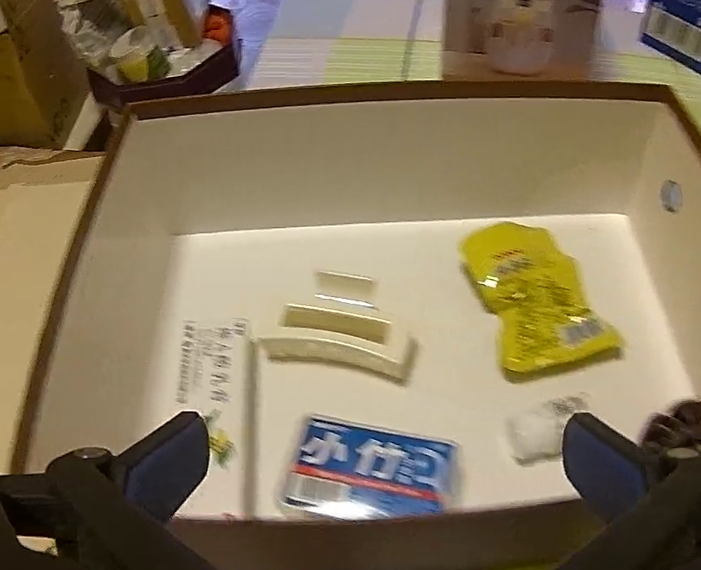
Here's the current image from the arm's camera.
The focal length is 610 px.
Measured point to point, the surface at (x=158, y=24) and the surface at (x=338, y=510) are ninety-one centimetres apart.
Of the two, the surface at (x=695, y=161) and the surface at (x=158, y=24), the farther is the surface at (x=158, y=24).
The Euclidean distance from the surface at (x=584, y=252) to the surface at (x=695, y=161) measures eleven centimetres.
Of the two, the surface at (x=683, y=276) and the surface at (x=584, y=252), the farther is the surface at (x=584, y=252).
